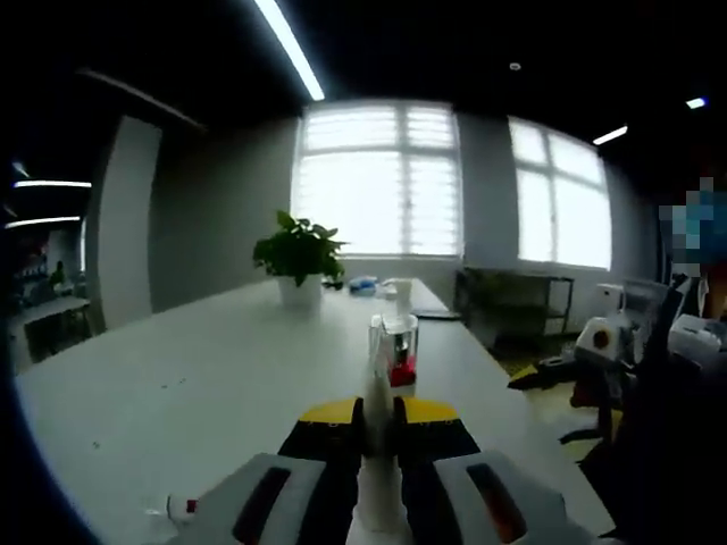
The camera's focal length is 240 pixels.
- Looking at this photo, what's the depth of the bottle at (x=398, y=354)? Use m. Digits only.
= 0.174
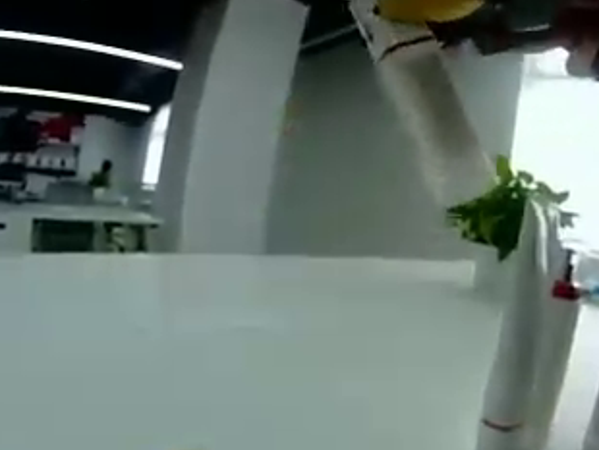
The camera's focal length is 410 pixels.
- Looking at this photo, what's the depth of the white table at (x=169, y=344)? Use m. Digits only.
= 0.415
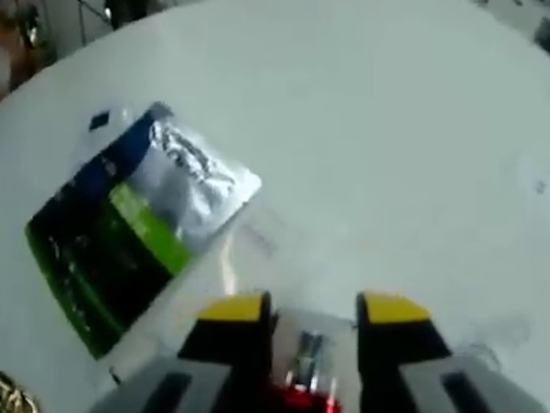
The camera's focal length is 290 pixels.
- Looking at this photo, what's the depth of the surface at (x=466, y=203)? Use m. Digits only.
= 0.185
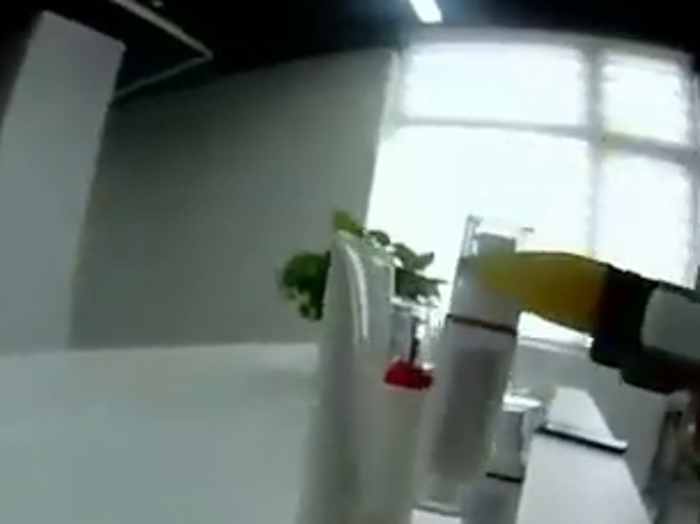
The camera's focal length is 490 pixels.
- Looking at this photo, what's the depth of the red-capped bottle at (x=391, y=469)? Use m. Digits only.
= 0.244
